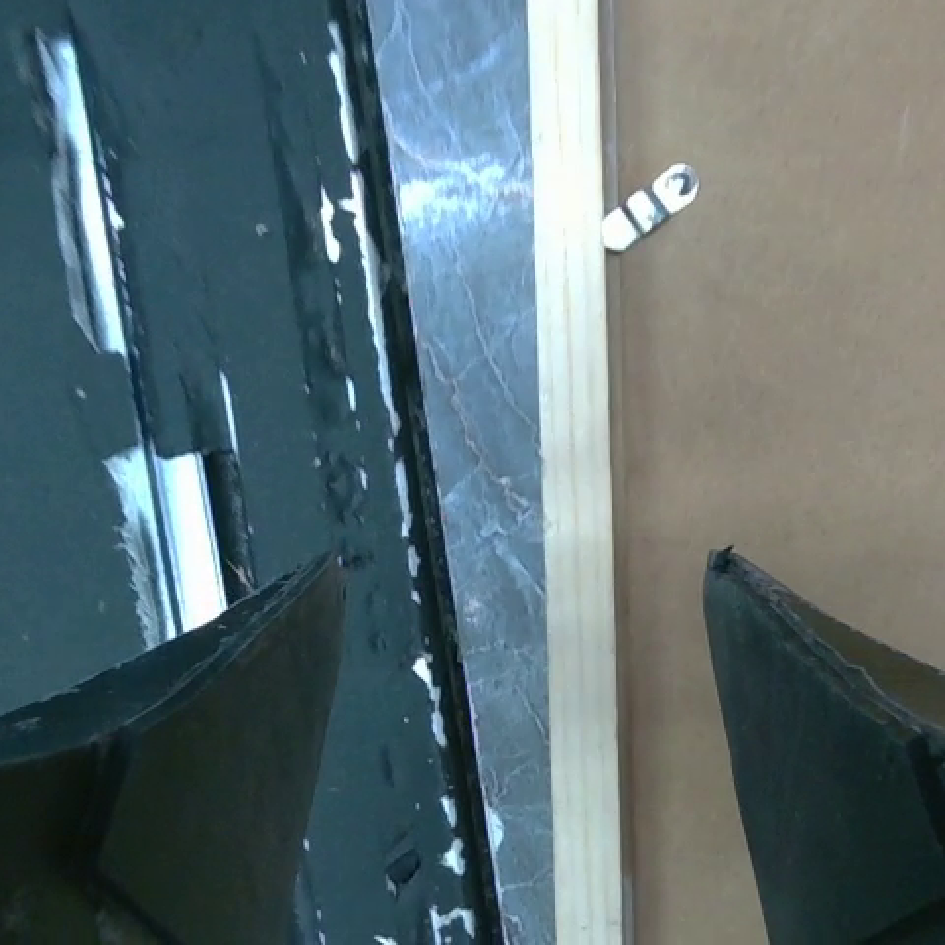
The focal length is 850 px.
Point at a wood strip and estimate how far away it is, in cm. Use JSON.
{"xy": [567, 132], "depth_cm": 17.8}
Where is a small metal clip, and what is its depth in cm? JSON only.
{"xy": [654, 201], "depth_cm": 18.5}
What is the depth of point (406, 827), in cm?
20.4
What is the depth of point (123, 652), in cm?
20.3
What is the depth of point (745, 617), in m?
0.120
